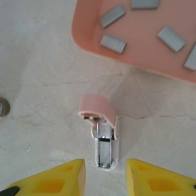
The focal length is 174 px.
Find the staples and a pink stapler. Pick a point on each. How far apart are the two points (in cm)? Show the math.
Staples: at (172, 39), depth ≈ 17.2 cm
Pink stapler: at (105, 142), depth ≈ 18.7 cm
Difference across the image ≈ 12.6 cm
Depth difference = 18.7 - 17.2 = 1.5 cm
Distance = √(difference across the image² + depth difference²) = √(12.6² + 1.5²) = 12.7 cm
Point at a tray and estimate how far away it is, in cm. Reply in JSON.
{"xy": [143, 36], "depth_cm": 18.3}
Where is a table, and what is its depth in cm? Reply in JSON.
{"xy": [29, 49], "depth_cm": 22.3}
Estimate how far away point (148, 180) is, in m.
0.068
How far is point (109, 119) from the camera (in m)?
0.150
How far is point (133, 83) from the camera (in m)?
0.193
